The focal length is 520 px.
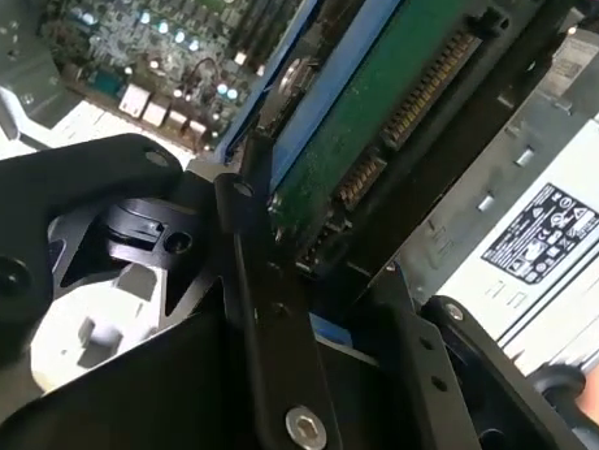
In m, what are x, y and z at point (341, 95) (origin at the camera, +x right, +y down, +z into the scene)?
(0.010, -0.032, 0.126)

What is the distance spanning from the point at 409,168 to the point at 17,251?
7.2cm

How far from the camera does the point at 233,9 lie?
1.281ft

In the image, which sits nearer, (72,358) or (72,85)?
(72,85)

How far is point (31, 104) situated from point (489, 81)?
30.2 cm

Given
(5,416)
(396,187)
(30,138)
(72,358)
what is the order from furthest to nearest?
(72,358) → (30,138) → (396,187) → (5,416)

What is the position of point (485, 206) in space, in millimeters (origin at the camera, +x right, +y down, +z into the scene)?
(126, -13, 357)

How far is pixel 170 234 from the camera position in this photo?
0.366 feet

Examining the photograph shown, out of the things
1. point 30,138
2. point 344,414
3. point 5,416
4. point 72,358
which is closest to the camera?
point 5,416

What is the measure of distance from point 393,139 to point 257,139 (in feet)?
0.207

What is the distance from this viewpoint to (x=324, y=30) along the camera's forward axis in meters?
0.161

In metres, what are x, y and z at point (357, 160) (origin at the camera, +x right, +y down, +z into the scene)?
(0.012, -0.014, 0.109)

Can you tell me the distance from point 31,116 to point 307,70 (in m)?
0.224

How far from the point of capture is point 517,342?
38.4 cm

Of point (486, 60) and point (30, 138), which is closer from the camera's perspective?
point (486, 60)

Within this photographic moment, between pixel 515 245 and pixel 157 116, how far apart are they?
0.280 metres

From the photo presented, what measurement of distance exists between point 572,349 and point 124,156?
2.187 feet

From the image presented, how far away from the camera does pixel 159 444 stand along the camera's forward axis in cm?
6.4

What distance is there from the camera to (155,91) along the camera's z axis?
0.413 metres

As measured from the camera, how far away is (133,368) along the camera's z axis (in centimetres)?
7.2

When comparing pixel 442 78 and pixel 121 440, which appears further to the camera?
pixel 442 78

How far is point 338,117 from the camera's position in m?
0.123

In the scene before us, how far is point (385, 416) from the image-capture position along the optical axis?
8.9cm
